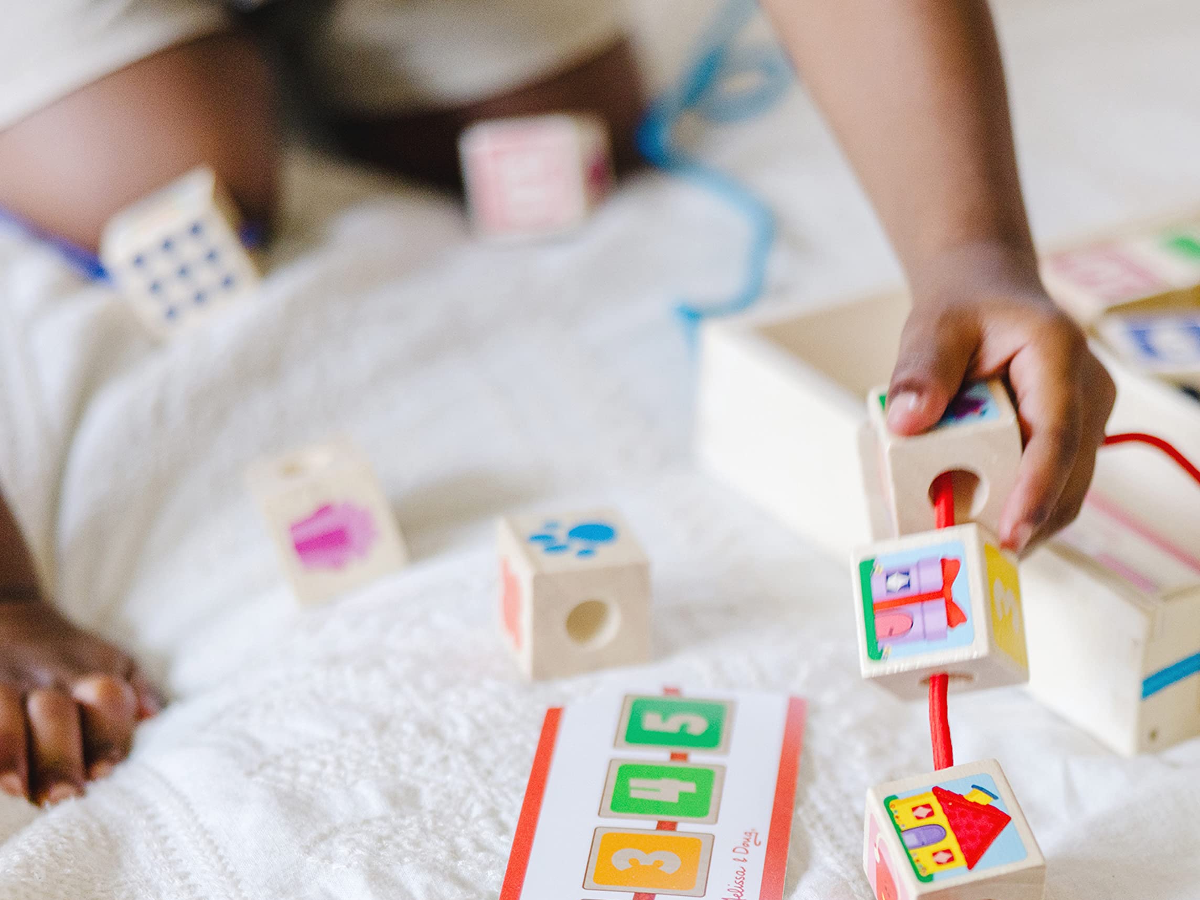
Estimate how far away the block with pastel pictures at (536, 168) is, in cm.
113.0
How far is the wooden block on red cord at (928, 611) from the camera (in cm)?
71.7
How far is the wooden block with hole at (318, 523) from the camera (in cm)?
86.6
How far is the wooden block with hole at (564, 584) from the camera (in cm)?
80.4
